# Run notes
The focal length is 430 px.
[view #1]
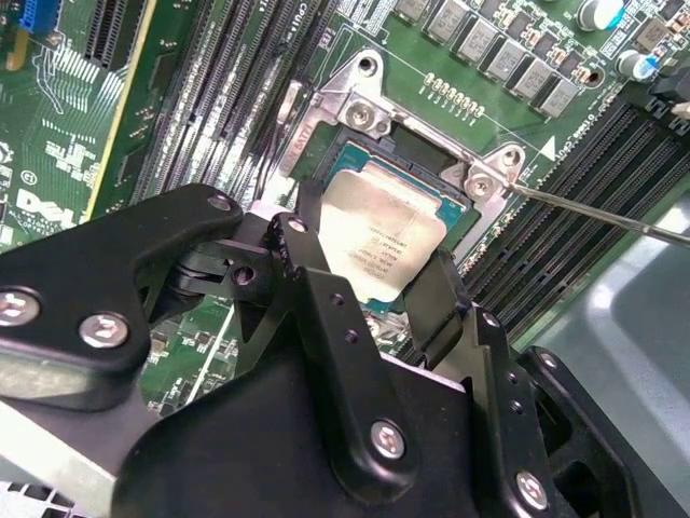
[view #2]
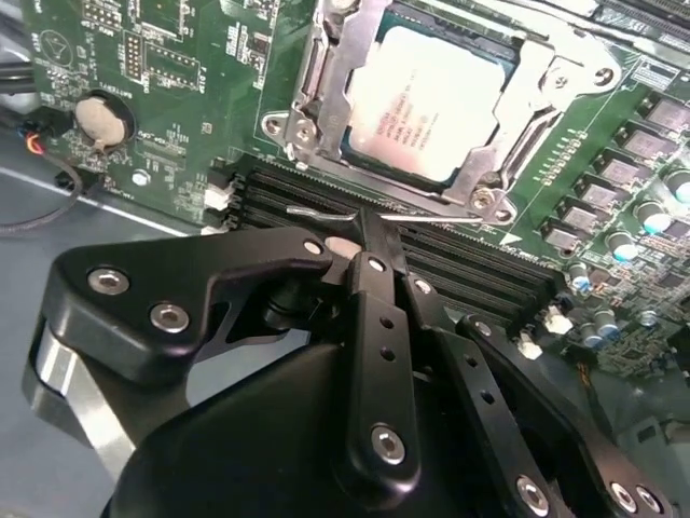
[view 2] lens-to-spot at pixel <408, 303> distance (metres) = 0.12
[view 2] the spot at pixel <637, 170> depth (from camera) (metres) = 0.14
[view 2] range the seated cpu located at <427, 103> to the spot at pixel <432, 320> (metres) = 0.07
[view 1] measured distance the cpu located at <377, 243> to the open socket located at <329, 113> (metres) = 0.05
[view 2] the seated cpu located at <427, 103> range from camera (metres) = 0.14
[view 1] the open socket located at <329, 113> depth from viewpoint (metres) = 0.13
